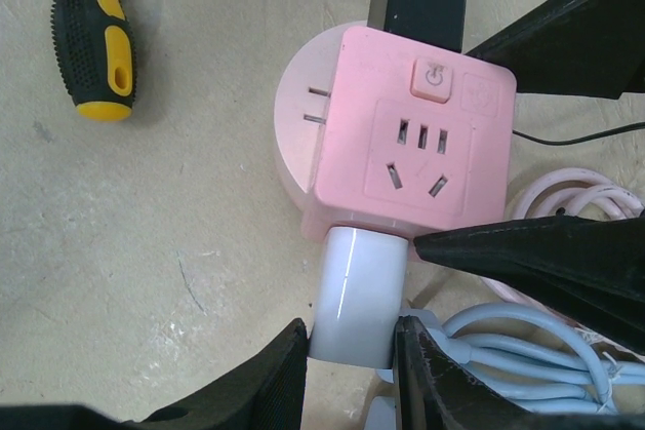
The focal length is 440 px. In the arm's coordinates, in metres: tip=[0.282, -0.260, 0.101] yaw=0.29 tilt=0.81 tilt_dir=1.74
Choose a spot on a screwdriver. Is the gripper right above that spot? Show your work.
Screwdriver: at (91, 35)
Spot straight below the gripper: (357, 322)
Offset right in the picture ≈ -0.105 m
Offset up in the picture ≈ 0.110 m
Picture right, in the arm's axes = (cos(yaw), sin(yaw)) = (cos(0.29), sin(0.29)) = (0.958, 0.286)
Picture up, in the arm's axes = (-sin(yaw), cos(yaw)) = (-0.286, 0.958)
Move = offset right × picture right + offset up × picture up = -0.105 × (0.958, 0.286) + 0.110 × (-0.286, 0.958) = (-0.132, 0.075) m
New position = tip + move = (0.282, -0.260) + (-0.132, 0.075) = (0.150, -0.185) m
Length of the move = √((-0.132)² + 0.075²) = 0.152 m
Lined up (within 0.02 m)? 0.152 ≥ 0.02, so no
